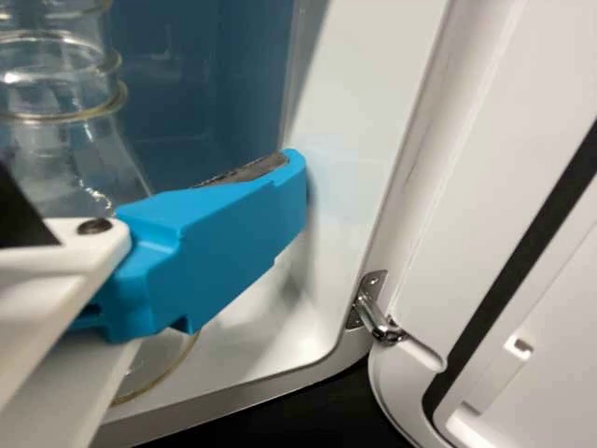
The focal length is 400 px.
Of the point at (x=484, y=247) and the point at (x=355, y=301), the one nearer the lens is the point at (x=484, y=247).
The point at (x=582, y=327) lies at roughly 115mm from the camera.
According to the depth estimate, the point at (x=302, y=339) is 182mm from the camera.
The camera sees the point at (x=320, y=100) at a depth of 154mm.
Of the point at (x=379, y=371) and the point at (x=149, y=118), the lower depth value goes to the point at (x=379, y=371).
